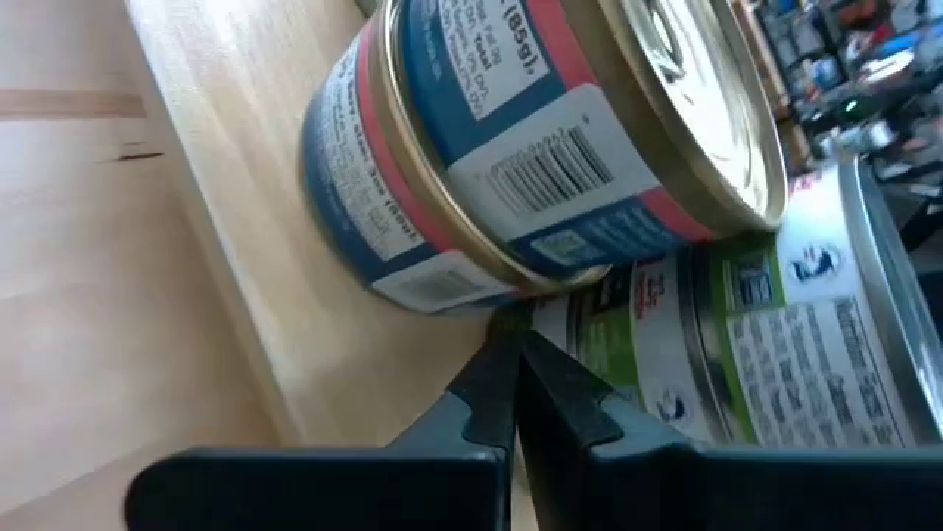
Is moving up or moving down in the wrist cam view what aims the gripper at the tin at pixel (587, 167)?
up
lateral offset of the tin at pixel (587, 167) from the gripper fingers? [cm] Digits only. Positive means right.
+1.2
